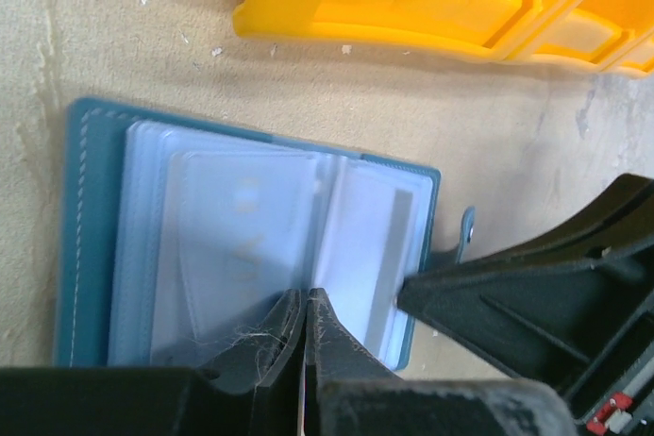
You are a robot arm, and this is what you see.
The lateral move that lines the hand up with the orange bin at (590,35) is 5 in right.
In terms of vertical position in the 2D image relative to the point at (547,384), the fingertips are further up.
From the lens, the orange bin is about 8 in away.
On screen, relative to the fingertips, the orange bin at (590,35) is higher.
